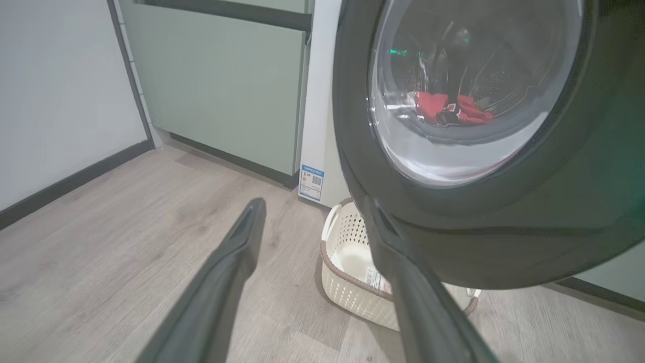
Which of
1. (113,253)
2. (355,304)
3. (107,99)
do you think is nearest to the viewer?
(355,304)

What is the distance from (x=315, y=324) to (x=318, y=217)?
0.328 meters

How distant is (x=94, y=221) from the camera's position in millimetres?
659

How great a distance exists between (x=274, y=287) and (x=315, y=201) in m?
0.295

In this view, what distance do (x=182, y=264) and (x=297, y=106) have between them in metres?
0.485

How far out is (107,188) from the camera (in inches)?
30.03

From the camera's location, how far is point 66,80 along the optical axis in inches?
24.89

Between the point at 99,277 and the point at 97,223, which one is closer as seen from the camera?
the point at 99,277

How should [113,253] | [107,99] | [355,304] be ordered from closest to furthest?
[355,304], [113,253], [107,99]

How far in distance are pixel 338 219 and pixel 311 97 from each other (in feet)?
0.982

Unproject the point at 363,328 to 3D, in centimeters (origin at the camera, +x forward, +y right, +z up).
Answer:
(53.0, 8.8, -29.6)

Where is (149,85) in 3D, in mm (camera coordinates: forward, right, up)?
(797, -573, 352)

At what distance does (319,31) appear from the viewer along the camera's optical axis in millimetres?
496

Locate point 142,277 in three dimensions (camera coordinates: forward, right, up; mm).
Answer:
(562, -420, -199)

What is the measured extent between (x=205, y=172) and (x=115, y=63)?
0.419 meters

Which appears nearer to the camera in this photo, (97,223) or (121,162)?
(97,223)

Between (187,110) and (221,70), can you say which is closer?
(221,70)

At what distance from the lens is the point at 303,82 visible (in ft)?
1.912

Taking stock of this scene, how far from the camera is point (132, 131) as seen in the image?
862 millimetres

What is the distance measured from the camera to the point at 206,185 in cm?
83.5

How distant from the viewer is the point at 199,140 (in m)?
0.847

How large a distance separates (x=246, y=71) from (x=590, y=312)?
1.119 m

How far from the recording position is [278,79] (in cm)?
60.4
